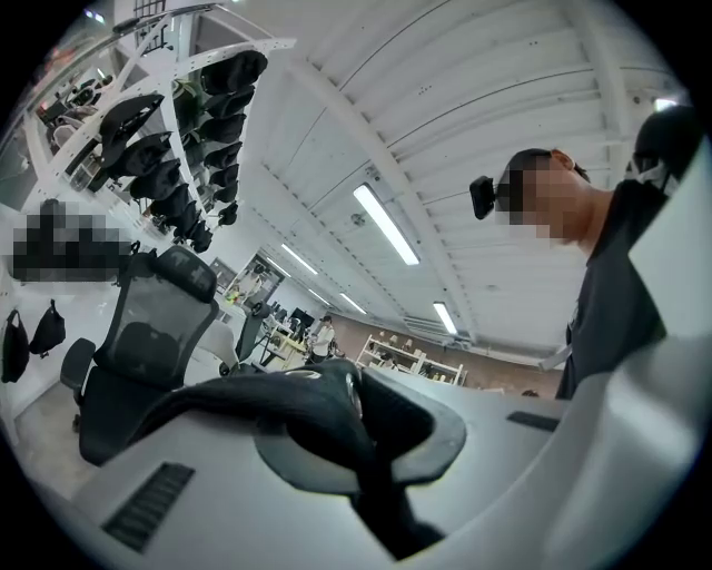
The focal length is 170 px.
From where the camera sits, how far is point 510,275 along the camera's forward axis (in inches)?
72.91

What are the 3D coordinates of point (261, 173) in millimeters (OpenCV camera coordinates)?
(-1674, -2034, 2477)

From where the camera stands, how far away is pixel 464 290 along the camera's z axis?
8.789 ft

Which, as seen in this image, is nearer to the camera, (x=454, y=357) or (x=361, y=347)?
(x=454, y=357)

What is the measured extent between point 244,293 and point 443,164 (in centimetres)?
347.1

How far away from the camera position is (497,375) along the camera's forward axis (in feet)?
9.626

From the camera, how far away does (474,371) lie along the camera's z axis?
3.300 m

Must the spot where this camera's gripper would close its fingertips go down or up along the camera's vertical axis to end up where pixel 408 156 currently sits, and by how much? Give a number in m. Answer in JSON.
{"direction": "up", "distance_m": 1.348}

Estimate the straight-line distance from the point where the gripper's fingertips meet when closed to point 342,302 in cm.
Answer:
549.7

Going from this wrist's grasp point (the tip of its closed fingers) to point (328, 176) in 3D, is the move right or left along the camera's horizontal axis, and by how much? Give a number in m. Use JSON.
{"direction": "left", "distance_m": 0.375}

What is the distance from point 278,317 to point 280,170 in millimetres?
4070

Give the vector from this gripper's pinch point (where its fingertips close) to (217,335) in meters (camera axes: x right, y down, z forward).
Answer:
(-1.201, 0.382, 1.084)

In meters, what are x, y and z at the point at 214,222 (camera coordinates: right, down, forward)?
(-1.724, -0.781, 1.637)

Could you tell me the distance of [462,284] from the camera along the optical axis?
2601 mm

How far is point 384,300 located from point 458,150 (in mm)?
3698

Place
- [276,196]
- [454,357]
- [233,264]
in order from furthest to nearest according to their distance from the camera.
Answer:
1. [233,264]
2. [454,357]
3. [276,196]

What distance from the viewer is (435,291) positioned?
10.431 ft

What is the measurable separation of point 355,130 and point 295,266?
14.103 feet

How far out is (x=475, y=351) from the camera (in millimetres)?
3560

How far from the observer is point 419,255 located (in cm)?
258.4

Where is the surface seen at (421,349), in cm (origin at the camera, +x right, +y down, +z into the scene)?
(185.5, 177.9, 437.5)

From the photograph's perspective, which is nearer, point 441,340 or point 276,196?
point 276,196

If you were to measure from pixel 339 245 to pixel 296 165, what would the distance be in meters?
1.728

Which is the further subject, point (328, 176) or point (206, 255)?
point (206, 255)

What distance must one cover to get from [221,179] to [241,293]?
231.3 cm

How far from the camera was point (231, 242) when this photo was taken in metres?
4.511

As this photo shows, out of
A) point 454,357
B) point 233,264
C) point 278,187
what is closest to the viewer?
point 278,187
